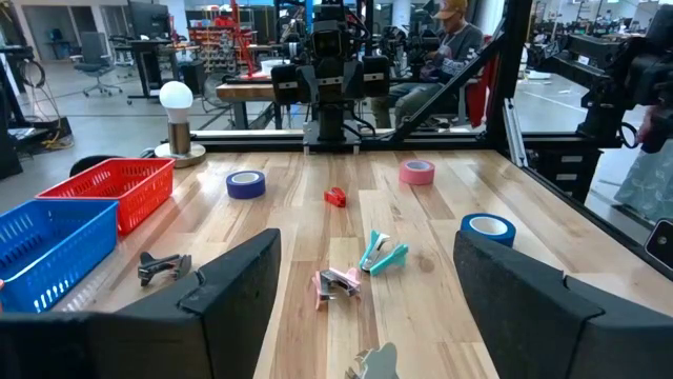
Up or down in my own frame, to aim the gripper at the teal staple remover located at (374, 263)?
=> Down.
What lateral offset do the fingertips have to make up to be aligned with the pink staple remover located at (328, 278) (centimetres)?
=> 2.1 centimetres to the left.
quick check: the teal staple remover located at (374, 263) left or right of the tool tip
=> Right.
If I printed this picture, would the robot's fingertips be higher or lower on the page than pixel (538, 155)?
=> Lower.
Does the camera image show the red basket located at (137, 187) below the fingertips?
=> No.
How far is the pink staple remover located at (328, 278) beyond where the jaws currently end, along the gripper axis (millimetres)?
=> 200 millimetres.
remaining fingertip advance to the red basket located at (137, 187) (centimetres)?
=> 33.1 centimetres.
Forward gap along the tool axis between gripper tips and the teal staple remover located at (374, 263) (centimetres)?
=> 23.7 centimetres.
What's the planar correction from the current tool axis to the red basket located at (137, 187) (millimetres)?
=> 282 millimetres to the left, then 93 millimetres down.
